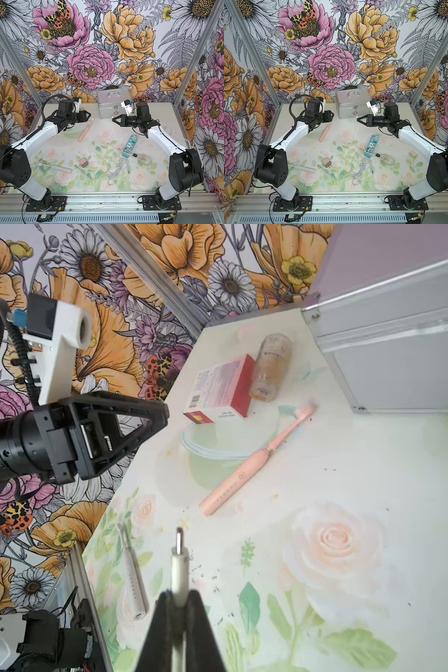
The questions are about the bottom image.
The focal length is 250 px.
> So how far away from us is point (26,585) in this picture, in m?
0.620 m
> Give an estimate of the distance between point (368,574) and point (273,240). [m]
0.482 m
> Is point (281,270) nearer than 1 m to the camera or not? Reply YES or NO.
YES
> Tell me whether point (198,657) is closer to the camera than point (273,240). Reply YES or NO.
YES
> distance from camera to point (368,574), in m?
0.277 m
